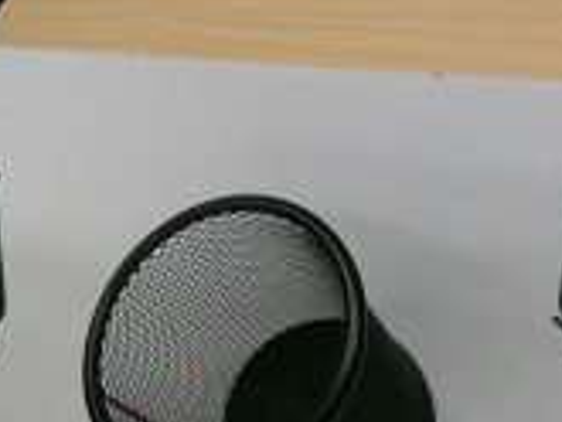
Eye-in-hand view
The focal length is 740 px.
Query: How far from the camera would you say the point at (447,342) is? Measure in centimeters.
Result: About 29.4 centimeters.
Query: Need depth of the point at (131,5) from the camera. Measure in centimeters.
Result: I'd estimate 52.7 centimeters.
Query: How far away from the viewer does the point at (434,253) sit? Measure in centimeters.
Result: Roughly 31.4 centimeters.
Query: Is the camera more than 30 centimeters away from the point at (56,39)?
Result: Yep.
